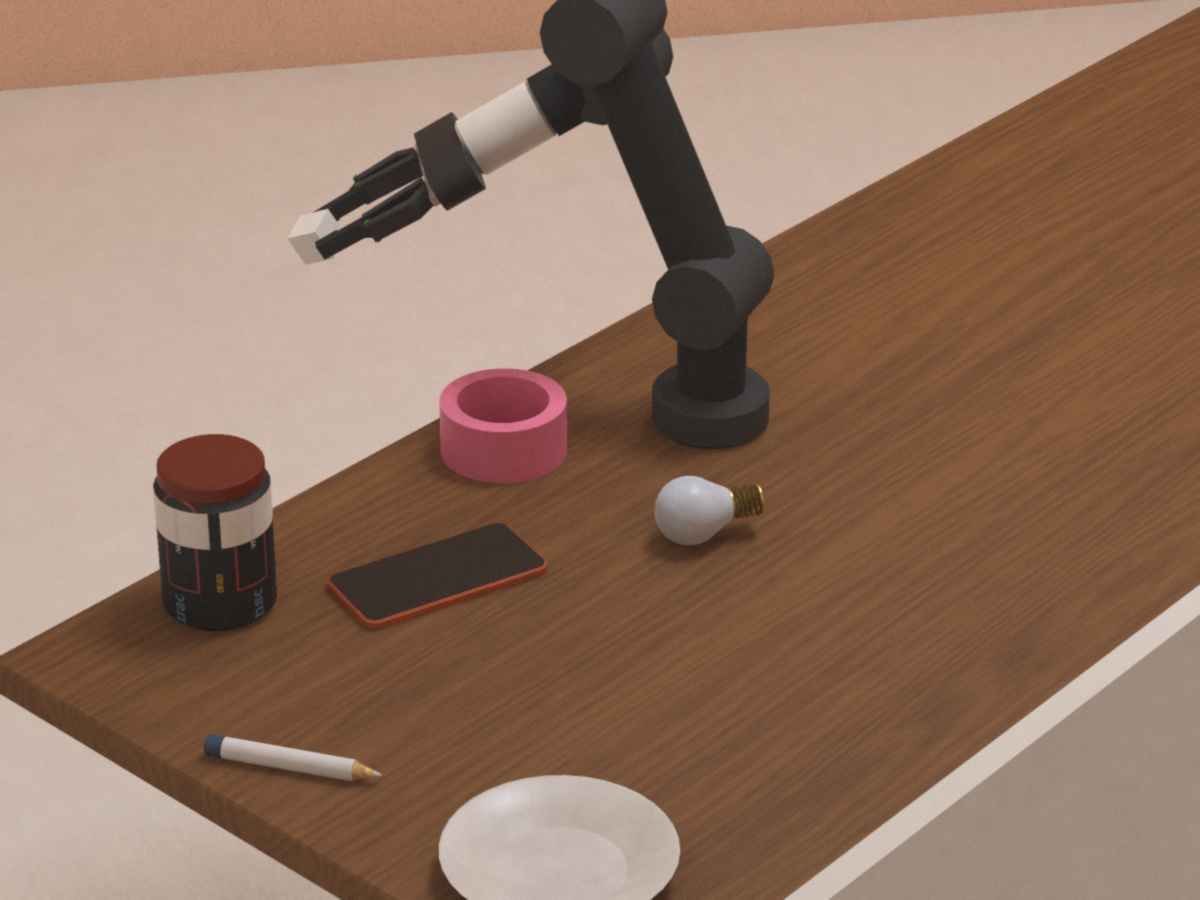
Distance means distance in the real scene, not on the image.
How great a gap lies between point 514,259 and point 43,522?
0.859 meters

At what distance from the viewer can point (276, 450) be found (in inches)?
152.20

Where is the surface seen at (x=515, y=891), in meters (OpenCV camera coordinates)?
(-0.056, 0.294, 2.117)

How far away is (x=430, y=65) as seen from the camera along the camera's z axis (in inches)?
190.80

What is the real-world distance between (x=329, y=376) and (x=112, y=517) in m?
0.408

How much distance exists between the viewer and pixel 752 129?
465.5 cm

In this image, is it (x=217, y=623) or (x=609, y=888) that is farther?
(x=217, y=623)

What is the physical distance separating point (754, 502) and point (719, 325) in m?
0.159

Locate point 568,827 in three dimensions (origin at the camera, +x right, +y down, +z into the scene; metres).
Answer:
(-0.022, 0.259, 2.176)

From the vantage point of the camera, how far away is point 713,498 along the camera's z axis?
8.094 feet

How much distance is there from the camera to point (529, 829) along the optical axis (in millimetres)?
2173

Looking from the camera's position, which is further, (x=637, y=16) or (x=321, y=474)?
(x=321, y=474)

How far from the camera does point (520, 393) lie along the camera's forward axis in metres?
2.628

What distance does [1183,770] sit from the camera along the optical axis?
2.259 meters

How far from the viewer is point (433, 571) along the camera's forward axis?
2443 mm

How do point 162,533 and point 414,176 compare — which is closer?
point 162,533

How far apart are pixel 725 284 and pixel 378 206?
1.114 feet
